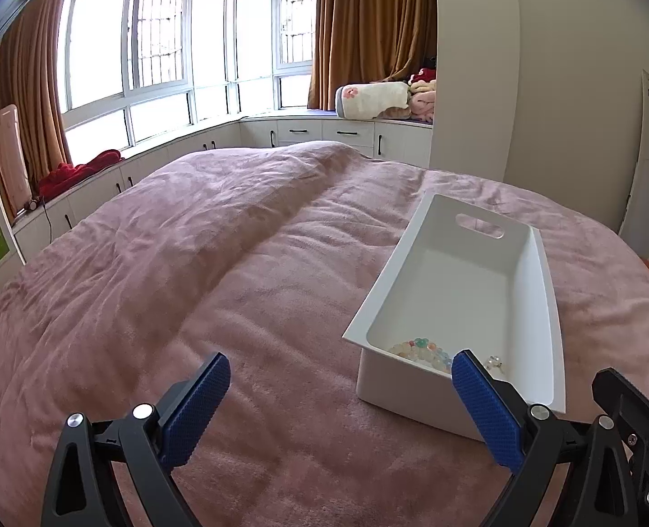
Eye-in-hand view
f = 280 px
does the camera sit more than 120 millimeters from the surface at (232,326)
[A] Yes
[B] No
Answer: [A]
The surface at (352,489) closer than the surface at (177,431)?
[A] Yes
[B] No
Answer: [B]
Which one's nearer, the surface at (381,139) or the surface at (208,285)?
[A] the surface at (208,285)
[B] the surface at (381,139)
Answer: [A]
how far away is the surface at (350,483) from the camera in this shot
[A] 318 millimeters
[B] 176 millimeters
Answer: [B]
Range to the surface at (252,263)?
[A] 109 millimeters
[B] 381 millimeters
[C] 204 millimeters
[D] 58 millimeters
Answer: [B]
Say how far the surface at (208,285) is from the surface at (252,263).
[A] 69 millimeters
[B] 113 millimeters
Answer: [A]
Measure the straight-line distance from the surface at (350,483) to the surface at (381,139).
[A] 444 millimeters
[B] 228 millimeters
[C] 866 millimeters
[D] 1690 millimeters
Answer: [D]
